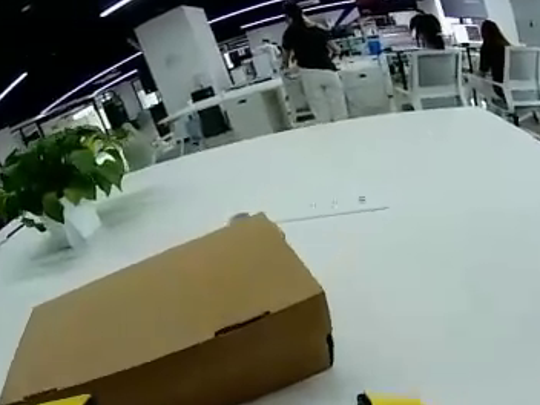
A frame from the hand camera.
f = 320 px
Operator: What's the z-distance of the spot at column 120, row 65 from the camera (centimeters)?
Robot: Roughly 534.6 centimeters.
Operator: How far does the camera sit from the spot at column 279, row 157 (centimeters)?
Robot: 81.9 centimeters.
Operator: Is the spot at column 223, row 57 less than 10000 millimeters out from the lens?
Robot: Yes
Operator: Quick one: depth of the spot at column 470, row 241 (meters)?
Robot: The depth is 0.349 meters.
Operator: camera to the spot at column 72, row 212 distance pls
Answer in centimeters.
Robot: Depth: 67.6 centimeters.
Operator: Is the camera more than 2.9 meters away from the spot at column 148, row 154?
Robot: Yes
